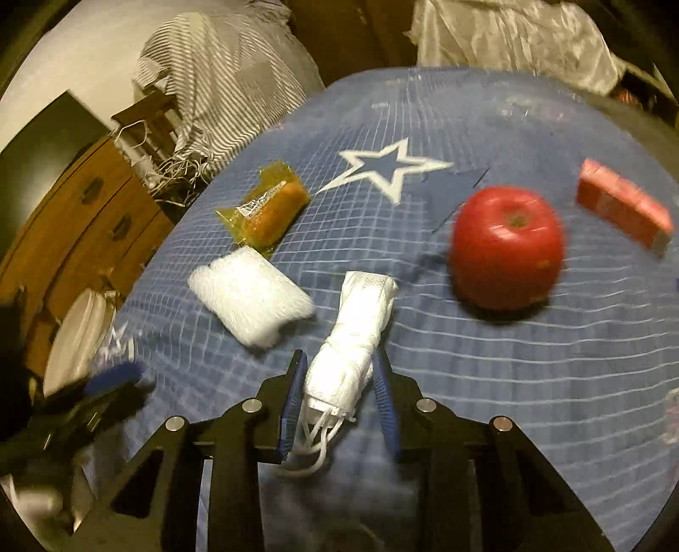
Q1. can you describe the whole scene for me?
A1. a surface covered in blue cloth with white lines and a star holds a red apple, a reddish box, a snack in a yellow wrapper, a soft white block and a rolled white bundle with thin loops. the two black jaws of a gripper come in from the bottom around the bundle. behind it there's a wooden chest of drawers, a striped cloth draped over something and some pale crumpled material.

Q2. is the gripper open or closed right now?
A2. it's partly open, with a jaw on each side of a rolled white bundle.

Q3. For this image, is the yellow snack wrapper located at (265, 210) less than 17 centimeters away from the camera?
A3. Nope

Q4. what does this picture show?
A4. a black gripper reaches over a blue patterned cloth with a red apple, a yellow-wrapped snack, a small reddish box and a couple of white items on it.

Q5. At what distance from the camera does the rolled white face mask located at (356, 336) appear, in cm? Tell me briefly.
A5. Close to 12.0 centimeters.

